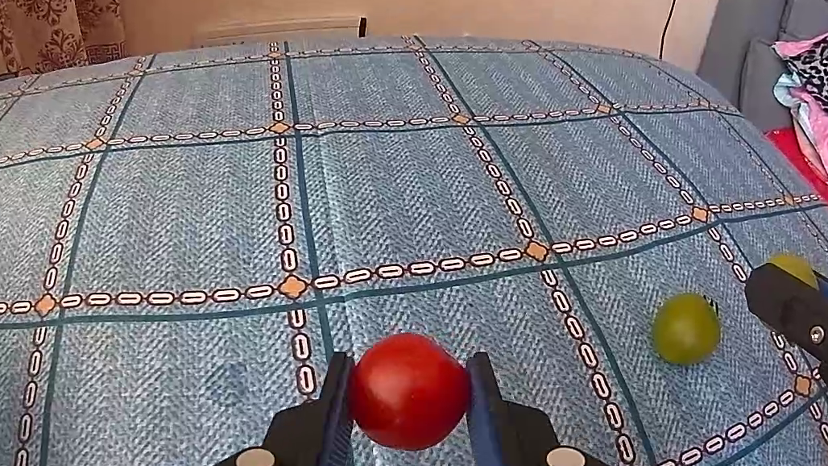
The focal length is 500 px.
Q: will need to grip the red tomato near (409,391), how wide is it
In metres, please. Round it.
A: 0.03 metres
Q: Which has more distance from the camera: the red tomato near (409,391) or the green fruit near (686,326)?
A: The green fruit sits farther back.
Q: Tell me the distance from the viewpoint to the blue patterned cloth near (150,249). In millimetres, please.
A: The camera is 229 millimetres from the blue patterned cloth near (150,249).
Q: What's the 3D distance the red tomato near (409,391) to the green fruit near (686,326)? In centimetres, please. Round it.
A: I'd say 16 centimetres.
